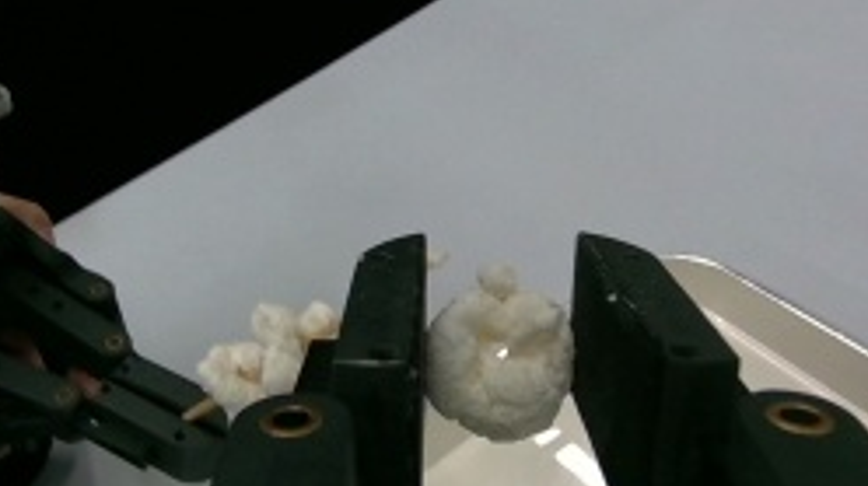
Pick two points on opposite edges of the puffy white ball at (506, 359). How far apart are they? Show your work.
Actual size ≈ 1.8 cm
Endpoints: (432, 322), (570, 391)
Apparent size = √((570 - 432)² + (391 - 322)²) = 154 px
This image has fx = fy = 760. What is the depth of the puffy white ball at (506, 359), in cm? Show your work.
Distance from the camera = focal length × actual size / apparent size = 760 × 1.8 / 154 = 8.9 cm
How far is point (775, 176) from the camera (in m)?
0.303
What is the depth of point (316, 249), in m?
0.383
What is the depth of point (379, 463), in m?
0.075
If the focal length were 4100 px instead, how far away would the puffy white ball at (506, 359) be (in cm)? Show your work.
Distance from the camera = focal length × actual size / apparent size = 4100 × 1.8 / 154 = 47.9 cm
